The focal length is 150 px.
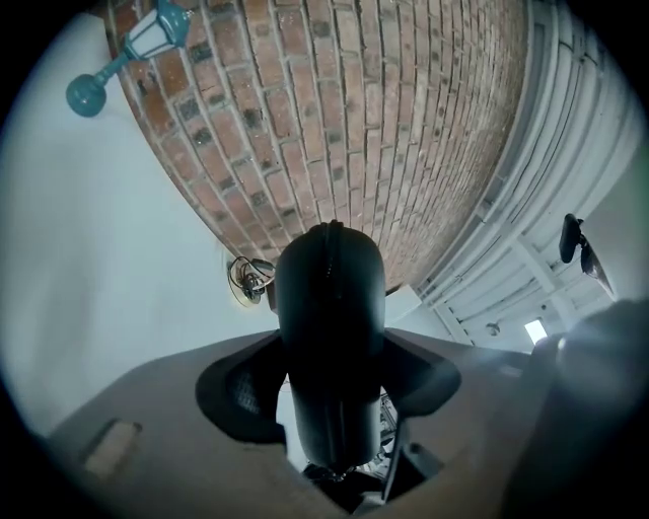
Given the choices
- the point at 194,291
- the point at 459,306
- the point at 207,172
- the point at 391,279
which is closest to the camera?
the point at 194,291

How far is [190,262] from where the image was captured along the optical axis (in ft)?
0.831

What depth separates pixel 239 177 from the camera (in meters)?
0.320

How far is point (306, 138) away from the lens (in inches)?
12.42

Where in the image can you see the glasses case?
(330,295)

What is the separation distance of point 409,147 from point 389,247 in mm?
593

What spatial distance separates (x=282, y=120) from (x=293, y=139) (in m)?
0.052

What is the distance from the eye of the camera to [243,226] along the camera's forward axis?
16.58 inches

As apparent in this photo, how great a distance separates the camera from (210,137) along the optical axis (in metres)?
0.227

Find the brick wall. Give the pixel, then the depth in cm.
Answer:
(385, 122), 34.0 cm

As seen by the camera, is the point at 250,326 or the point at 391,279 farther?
the point at 391,279

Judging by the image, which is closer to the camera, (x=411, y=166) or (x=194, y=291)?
(x=194, y=291)

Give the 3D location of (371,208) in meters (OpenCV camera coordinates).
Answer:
(0.175, -0.177, 0.587)

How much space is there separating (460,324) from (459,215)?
231.4 centimetres

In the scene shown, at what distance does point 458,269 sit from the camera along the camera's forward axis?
148.1 centimetres

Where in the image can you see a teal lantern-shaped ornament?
(126,57)

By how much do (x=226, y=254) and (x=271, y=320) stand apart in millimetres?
305

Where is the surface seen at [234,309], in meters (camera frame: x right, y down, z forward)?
(-0.246, 0.152, 0.353)

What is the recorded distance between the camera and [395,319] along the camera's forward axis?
1492 mm

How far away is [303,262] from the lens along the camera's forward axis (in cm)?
8.6
